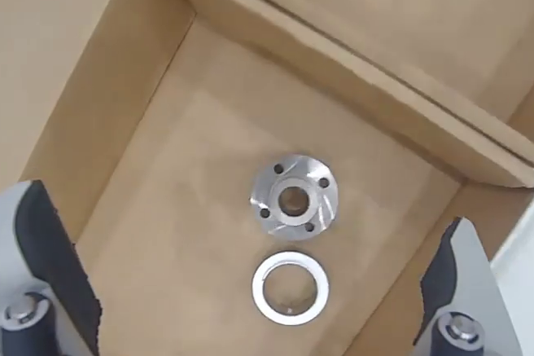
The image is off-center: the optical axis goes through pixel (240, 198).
What is the position of the round metal flange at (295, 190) expressed in the camera frame? Axes: x right, y down, z forward. Answer in cm. (3.0, -0.6, 24.3)
